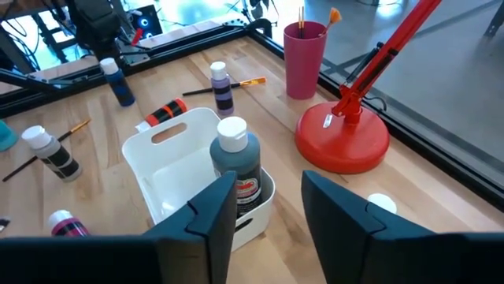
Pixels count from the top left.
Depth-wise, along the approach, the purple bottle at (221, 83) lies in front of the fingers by 14.2 in.
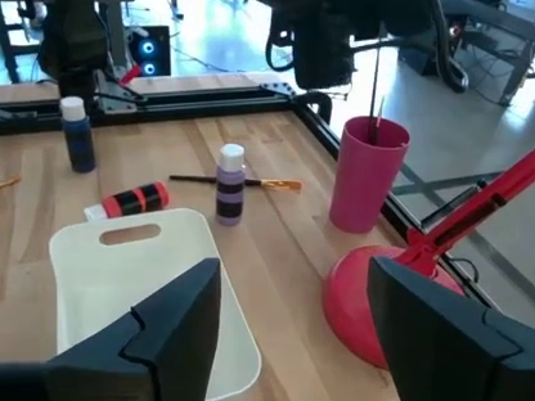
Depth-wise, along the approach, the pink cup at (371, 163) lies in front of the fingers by 13.9 in.
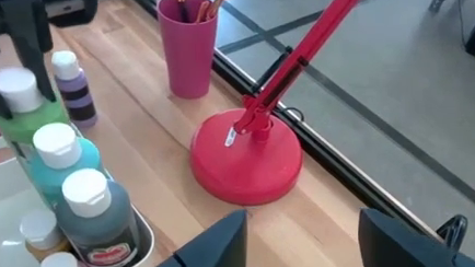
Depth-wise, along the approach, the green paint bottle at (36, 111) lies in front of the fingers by 6.6 in.
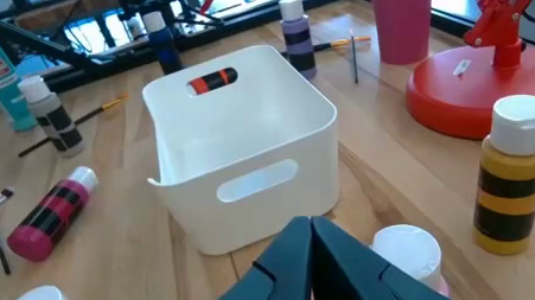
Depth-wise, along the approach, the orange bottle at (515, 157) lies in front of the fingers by 3.8 in.
